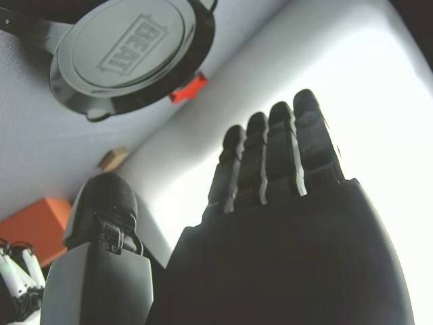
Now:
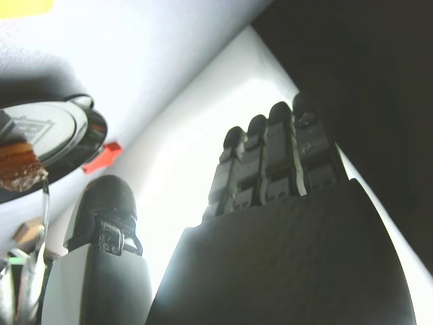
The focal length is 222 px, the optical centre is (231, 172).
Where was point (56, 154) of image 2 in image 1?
[157, 74]
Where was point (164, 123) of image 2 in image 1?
[247, 57]
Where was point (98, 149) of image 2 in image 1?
[194, 72]
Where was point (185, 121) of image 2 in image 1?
[269, 54]
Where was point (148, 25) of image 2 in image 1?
out of view
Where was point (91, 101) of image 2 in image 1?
[214, 2]
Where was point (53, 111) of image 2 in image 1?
[172, 15]
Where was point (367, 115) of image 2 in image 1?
out of view
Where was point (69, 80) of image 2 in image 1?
out of view
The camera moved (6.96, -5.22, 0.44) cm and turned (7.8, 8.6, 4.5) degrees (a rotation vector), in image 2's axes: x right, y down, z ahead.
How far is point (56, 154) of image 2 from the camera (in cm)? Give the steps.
In image 1: (157, 74)
Lens distortion: small
With the camera's turn undone = (157, 74) rotated by (-7.8, -8.6, -4.5) degrees = (116, 111)
Parallax in x = 116 - 56 = 60 px
Pixels from centre = 116 - 231 = -115 px
Depth = (focal length * move right - pixels from centre * move ahead) / parallax = (222 * 6.96 - (-115) * 0.44) / 60 = (1545.12 - (-50.6)) / 60 = 1595.72 / 60 = 26.6 cm
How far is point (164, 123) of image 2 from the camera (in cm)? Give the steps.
In image 1: (247, 57)
Lens distortion: small
With the camera's turn undone = (247, 57) rotated by (-7.8, -8.6, -4.5) degrees = (206, 93)
Parallax in x = 206 - 164 = 42 px
Pixels from centre = 206 - 231 = -25 px
Depth = (focal length * move right - pixels from centre * move ahead) / parallax = (222 * 6.96 - (-25) * 0.44) / 42 = (1545.12 - (-11)) / 42 = 1556.12 / 42 = 37.1 cm
